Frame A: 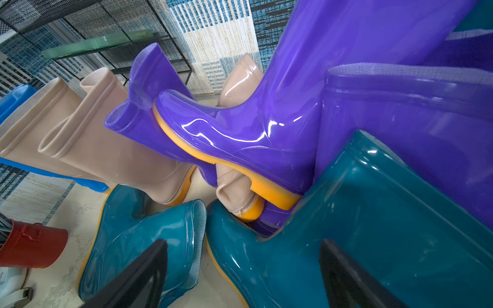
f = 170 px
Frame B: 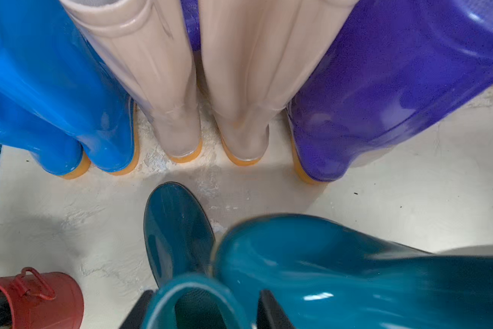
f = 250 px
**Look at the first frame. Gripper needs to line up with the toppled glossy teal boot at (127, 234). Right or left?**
left

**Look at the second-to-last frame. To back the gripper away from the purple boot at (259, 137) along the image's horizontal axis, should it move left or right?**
left

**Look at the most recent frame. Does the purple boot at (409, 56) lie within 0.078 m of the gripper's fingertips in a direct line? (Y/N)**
N

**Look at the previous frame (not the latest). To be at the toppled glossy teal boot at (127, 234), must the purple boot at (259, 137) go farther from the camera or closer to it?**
farther

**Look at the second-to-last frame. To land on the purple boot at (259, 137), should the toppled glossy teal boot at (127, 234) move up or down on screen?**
up

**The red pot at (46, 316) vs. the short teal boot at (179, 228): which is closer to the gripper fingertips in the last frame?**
the short teal boot

